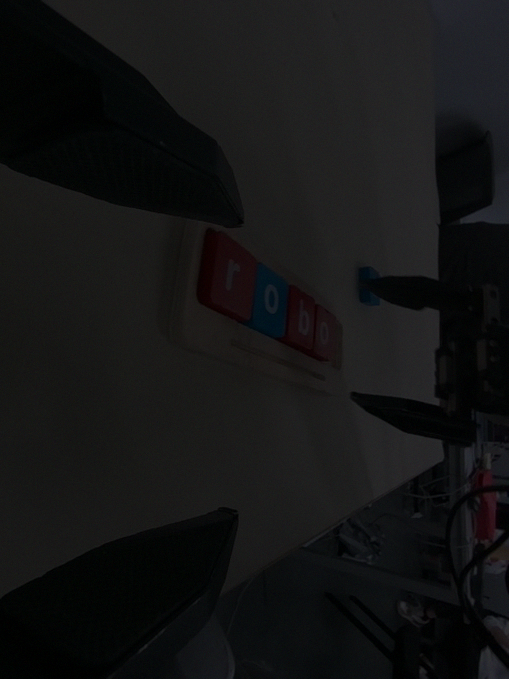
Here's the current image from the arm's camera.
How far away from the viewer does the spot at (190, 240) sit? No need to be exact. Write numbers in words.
Fifteen centimetres

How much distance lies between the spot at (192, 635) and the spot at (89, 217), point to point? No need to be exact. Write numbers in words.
Eight centimetres

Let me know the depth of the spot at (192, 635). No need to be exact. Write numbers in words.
Seven centimetres

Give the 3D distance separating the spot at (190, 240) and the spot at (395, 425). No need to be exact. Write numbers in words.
Fifteen centimetres

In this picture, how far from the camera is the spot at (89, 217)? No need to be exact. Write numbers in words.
Nine centimetres

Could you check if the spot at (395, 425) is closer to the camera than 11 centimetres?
No

